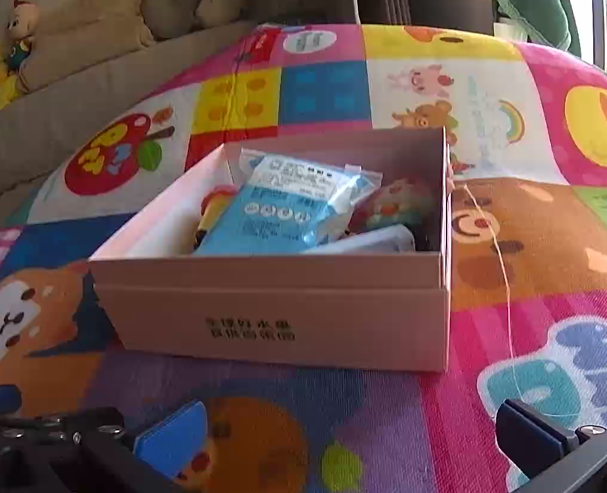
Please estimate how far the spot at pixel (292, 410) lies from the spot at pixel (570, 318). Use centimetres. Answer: approx. 16.3 cm
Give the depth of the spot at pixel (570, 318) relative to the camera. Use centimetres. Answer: approx. 21.8 cm
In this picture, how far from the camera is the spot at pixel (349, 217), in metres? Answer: approx. 0.276 m
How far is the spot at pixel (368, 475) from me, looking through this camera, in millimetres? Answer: approx. 167 mm
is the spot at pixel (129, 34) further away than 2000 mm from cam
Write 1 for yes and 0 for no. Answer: 0
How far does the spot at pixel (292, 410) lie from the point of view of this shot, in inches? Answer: approx. 8.2 in
